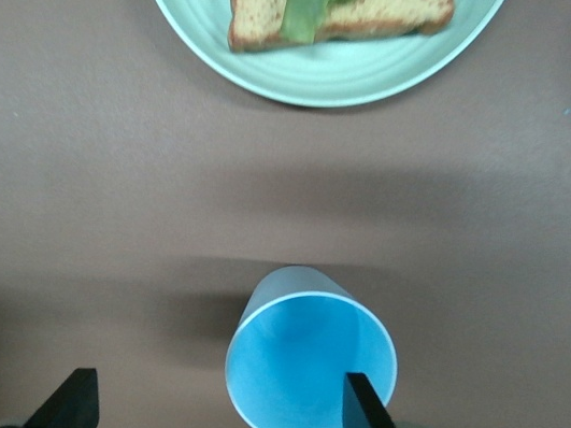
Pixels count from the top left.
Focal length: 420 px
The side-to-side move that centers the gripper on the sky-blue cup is 47 mm right.
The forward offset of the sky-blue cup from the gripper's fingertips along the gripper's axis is 103 mm.
